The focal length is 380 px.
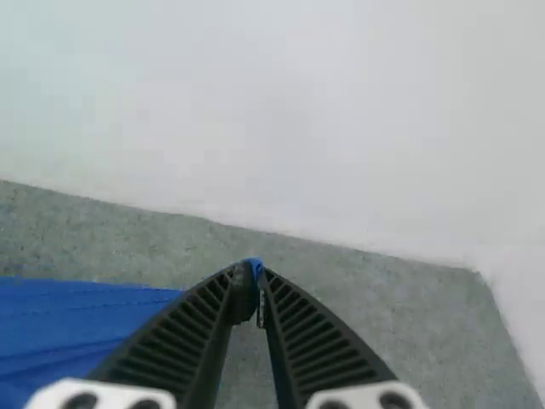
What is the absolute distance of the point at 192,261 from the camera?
1.226 ft

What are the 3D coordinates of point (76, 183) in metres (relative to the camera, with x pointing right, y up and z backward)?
(-0.201, 0.021, -0.380)

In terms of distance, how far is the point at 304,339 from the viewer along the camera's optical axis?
0.308ft

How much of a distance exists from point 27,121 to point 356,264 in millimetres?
359

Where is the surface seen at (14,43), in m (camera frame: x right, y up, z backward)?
(-0.202, 0.123, -0.290)

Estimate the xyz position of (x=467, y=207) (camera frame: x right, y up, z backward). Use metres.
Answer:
(0.221, -0.003, -0.457)

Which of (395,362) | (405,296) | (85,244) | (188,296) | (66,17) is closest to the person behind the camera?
(188,296)

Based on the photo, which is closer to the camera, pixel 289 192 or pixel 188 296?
pixel 188 296

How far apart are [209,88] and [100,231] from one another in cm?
16.7

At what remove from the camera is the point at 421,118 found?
1.178 ft

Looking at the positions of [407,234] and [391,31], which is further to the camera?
[407,234]

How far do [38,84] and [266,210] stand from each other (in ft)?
0.80

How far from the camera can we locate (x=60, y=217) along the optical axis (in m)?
0.35

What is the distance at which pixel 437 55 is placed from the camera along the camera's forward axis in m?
0.32

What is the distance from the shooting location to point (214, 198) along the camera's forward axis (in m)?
0.42

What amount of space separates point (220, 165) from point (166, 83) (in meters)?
0.10

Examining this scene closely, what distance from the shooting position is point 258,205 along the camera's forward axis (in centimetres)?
43.4

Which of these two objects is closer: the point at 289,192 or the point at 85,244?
the point at 85,244

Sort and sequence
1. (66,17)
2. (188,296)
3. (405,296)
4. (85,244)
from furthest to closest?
(405,296)
(85,244)
(66,17)
(188,296)

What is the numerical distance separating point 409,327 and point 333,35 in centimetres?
30.6

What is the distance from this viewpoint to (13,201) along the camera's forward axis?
0.35 m

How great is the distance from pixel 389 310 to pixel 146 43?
0.35 metres

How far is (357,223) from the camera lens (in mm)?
464
